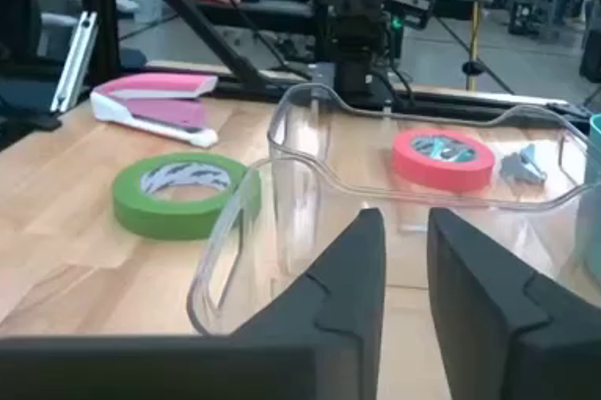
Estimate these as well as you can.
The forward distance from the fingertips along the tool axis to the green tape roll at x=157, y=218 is 0.26 m.
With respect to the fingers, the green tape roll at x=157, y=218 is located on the left.
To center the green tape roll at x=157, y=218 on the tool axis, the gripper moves 0.17 m to the left and 0.14 m down.
